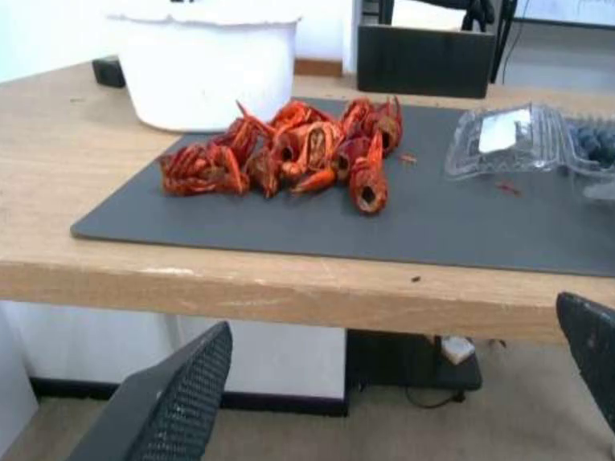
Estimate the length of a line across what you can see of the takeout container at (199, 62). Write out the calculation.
Actual span ≈ 19.4 cm
Endpoints: (120, 61), (293, 65)
Span in the image = √((293 - 120)² + (65 - 61)²) = 173 px
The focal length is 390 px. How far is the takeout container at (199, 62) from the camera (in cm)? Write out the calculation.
Depth = focal length × actual span / span in the image = 390 × 19.4 / 173 = 43.7 cm
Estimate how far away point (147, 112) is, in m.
0.454
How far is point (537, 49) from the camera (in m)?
2.570
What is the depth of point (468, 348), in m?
1.365
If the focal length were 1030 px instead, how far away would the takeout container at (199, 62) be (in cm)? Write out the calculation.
Depth = focal length × actual span / span in the image = 1030 × 19.4 / 173 = 115.5 cm
